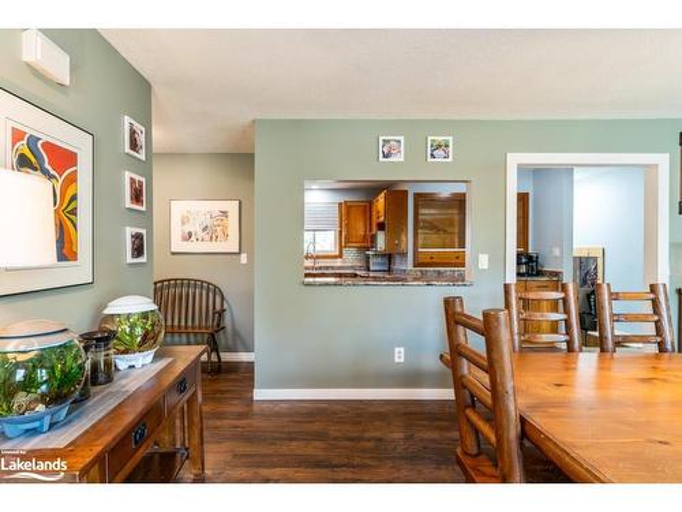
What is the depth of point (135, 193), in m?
2.098
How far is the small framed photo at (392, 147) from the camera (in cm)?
292.2
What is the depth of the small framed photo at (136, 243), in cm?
211.7
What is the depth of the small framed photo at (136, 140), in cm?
208.0
